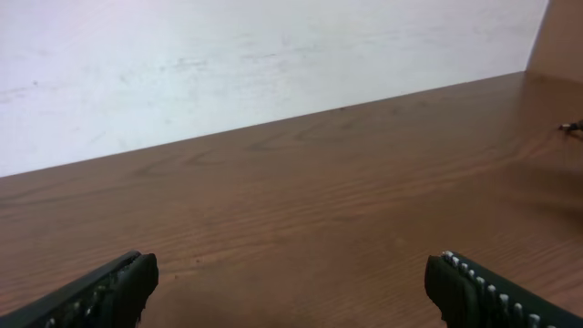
- How much more distant than the point at <221, 207> is the point at <457, 88>?
- Looks like 394mm.
- What's the as-the-crow-flies distance from the point at <247, 26> to the point at <175, 102>?
- About 195mm.
- Say the depth of the point at <247, 26>.
- That's 545mm.
- Give me the direct distance from the point at <105, 36> to the point at <149, 117>.
- roughly 147mm
- The point at <329, 285> nearer to the lens than the point at <105, 36>? True or false?
- True.
